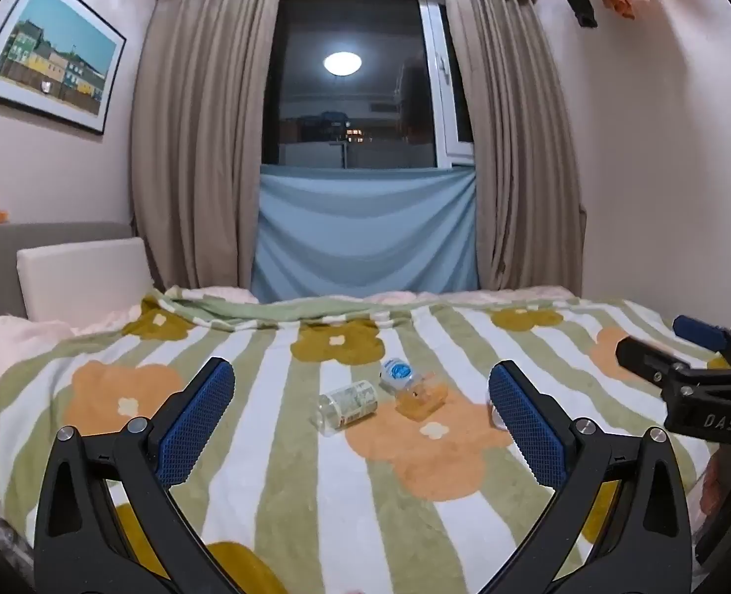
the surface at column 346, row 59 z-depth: 124 cm
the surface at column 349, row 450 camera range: 41 cm
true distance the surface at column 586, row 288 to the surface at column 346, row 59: 171 cm
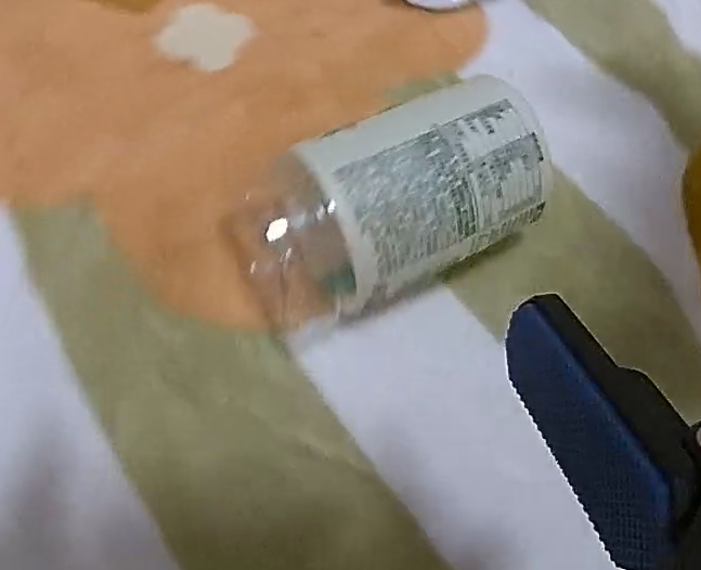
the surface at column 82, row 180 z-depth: 25 cm
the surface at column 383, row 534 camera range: 21 cm
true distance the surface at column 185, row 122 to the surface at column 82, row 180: 5 cm
